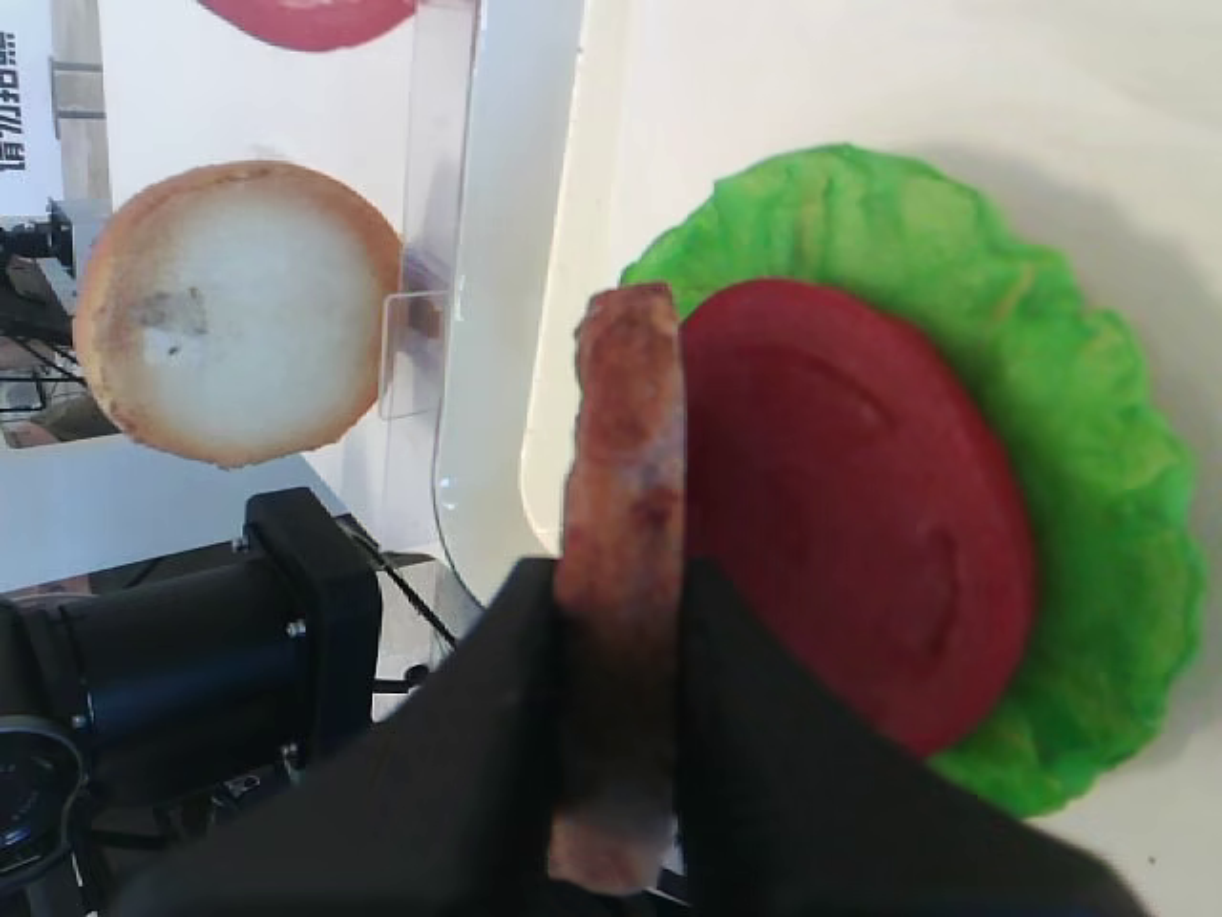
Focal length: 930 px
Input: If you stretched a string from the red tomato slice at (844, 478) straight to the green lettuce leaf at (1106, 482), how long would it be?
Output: ~1.5in.
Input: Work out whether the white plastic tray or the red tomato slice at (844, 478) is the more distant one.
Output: The white plastic tray.
